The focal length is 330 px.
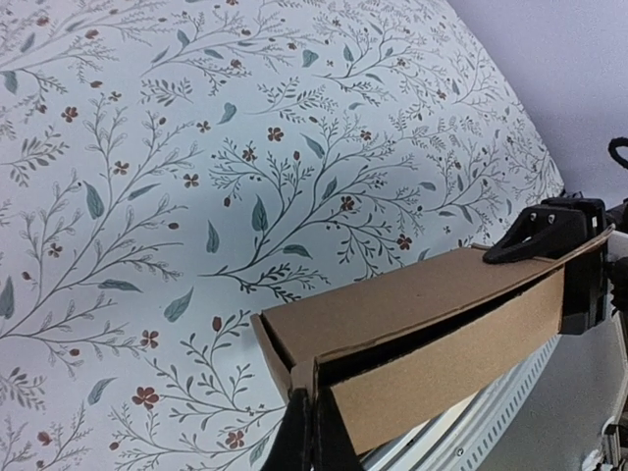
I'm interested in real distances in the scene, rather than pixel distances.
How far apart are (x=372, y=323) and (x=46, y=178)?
27.3cm

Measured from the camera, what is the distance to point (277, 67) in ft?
1.10

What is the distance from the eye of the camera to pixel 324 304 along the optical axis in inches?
7.69

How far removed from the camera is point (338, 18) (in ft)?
1.30

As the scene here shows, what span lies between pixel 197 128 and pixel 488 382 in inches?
11.65

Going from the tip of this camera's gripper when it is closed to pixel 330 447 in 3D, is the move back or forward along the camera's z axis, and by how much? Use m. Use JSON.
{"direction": "back", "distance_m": 0.030}

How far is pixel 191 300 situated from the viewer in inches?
9.62

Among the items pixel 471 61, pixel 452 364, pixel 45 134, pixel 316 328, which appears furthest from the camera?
pixel 471 61

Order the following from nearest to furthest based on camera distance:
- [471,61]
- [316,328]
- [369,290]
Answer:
[316,328]
[369,290]
[471,61]

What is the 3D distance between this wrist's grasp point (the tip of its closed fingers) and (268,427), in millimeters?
184

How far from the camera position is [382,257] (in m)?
0.32

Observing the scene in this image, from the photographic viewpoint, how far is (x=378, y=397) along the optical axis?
5.07 inches

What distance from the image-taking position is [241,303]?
25.9cm

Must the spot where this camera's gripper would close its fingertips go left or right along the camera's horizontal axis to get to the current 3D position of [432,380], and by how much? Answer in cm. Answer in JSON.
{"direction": "right", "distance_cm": 5.6}

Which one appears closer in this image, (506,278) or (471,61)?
(506,278)

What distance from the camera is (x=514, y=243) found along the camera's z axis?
22.0 cm

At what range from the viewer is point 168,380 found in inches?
8.70

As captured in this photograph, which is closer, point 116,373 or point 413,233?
point 116,373

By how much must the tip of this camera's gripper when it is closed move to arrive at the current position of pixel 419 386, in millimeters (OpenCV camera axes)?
(49, 18, 44)

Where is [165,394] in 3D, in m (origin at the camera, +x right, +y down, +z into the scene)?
(-0.110, 0.124, 0.217)

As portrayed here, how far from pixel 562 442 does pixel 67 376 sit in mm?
690

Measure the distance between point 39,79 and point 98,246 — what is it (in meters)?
0.19

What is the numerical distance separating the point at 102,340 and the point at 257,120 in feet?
0.78

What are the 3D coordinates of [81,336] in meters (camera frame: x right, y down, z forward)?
(-0.172, 0.079, 0.203)

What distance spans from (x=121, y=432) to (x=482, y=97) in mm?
646

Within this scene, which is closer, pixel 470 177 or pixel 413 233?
pixel 413 233

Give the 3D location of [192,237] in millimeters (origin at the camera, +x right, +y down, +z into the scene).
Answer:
(-95, 6, 257)
